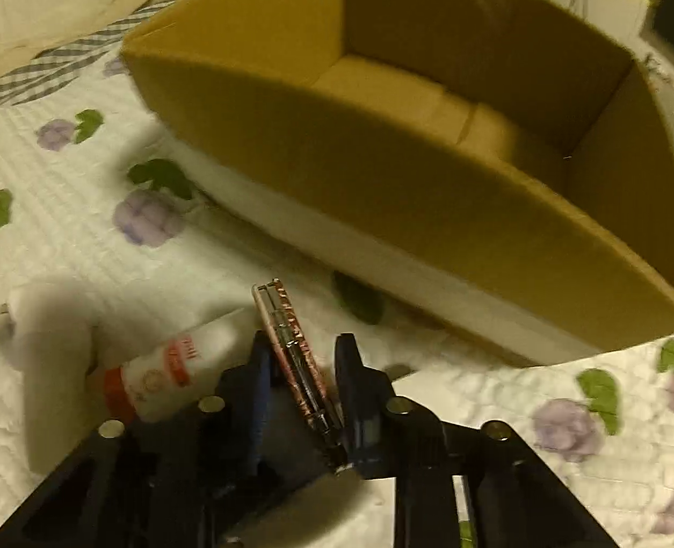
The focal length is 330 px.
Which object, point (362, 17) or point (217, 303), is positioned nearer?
point (217, 303)

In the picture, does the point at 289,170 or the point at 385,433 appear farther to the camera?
the point at 289,170

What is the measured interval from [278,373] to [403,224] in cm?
6.8

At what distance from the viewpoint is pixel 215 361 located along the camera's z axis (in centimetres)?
12.6

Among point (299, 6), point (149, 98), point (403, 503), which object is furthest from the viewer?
point (299, 6)

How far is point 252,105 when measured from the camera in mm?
82

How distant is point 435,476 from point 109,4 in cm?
70.4

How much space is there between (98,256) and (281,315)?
12.9cm

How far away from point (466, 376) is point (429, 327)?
0.109ft

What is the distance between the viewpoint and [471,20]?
0.515 feet

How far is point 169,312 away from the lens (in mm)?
155

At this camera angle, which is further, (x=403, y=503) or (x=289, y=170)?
(x=289, y=170)

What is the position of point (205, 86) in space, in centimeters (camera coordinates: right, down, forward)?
(-3.9, -5.7, 8.3)

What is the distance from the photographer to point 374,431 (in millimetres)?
78

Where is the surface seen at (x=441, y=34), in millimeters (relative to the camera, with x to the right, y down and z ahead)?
(78, -163, 177)

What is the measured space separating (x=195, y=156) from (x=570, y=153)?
258 millimetres

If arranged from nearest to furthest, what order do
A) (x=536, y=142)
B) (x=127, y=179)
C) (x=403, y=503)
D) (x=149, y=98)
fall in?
(x=403, y=503) < (x=149, y=98) < (x=127, y=179) < (x=536, y=142)

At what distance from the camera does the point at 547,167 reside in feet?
0.666

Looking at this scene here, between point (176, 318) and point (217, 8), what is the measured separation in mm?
159

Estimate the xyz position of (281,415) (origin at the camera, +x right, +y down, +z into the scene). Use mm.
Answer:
(-19, 53, 114)

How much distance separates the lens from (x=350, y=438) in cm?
8.0

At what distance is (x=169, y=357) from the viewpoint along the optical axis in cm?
12.2

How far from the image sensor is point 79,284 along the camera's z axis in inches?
5.85
